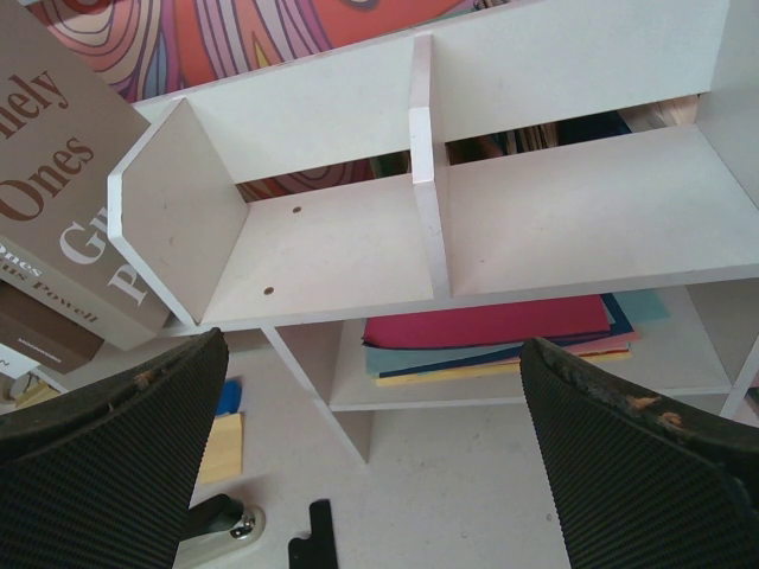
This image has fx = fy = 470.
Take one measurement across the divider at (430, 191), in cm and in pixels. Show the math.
Physical size ~ 16.9 cm
Endpoints: (422, 35), (437, 296)
Size in the image = sqrt((437 - 422)**2 + (296 - 35)**2) = 261 px
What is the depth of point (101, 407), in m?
0.085
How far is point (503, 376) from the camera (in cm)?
39.2
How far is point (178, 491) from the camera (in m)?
0.115
